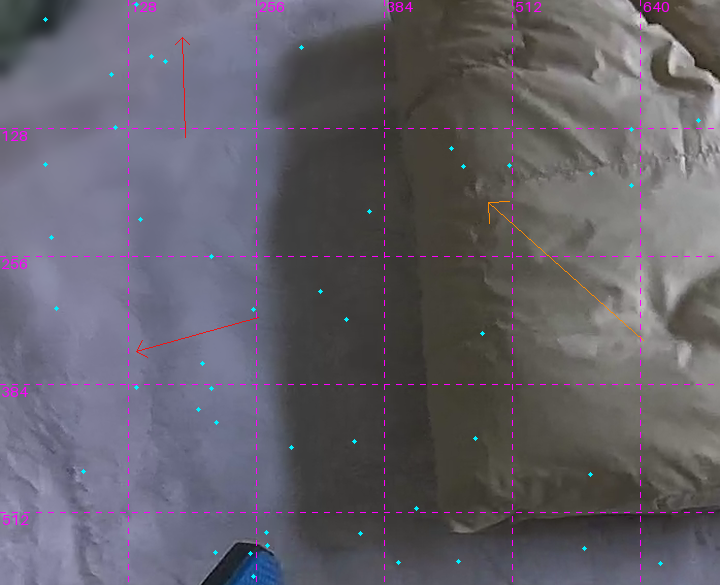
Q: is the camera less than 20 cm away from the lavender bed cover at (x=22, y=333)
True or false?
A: False.
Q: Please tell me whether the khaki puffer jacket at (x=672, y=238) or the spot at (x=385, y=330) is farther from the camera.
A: The spot at (x=385, y=330).
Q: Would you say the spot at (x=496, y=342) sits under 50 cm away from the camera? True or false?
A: True.
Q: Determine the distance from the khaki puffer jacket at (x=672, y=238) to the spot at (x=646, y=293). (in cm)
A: 2.5 cm.
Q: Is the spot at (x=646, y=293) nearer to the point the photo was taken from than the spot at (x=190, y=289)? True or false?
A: True.
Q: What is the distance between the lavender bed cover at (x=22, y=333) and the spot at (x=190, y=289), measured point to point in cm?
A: 13.0 cm.
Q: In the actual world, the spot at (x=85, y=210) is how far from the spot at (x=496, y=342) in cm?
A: 31.9 cm.
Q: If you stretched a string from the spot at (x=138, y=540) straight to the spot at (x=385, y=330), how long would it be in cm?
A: 16.6 cm.
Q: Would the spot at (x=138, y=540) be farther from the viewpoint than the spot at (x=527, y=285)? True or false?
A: True.
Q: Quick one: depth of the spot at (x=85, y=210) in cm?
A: 41.6 cm.
